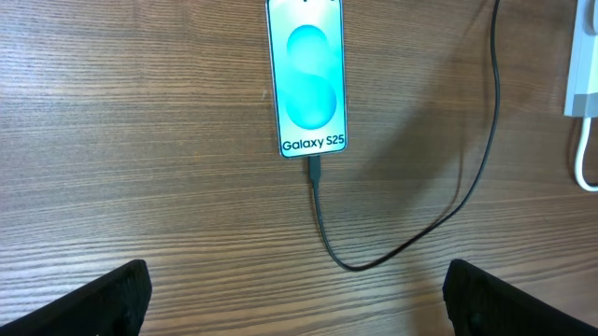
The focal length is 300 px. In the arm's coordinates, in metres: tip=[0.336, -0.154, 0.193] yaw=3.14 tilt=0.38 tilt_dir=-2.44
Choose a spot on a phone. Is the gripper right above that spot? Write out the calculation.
Phone: pixel (304, 20)
Spot straight below the gripper: (235, 159)
Error right in the image ≈ 0.064 m
Error up in the image ≈ 0.126 m
Image right, in the arm's axes = (cos(yaw), sin(yaw)) = (cos(3.14), sin(3.14)) = (-1.000, 0.002)
Image up, in the arm's axes = (-sin(yaw), cos(yaw)) = (-0.002, -1.000)
Move = error right * image right + error up * image up = 0.064 * (-1.000, 0.002) + 0.126 * (-0.002, -1.000) = (-0.064, -0.126) m
Goal = tip + move = (0.336, -0.154) + (-0.064, -0.126) = (0.272, -0.280) m
Length of the move = sqrt((-0.064)^2 + (-0.126)^2) = 0.141 m
Lined up (within 0.02 m)? 0.141 >= 0.02, so no
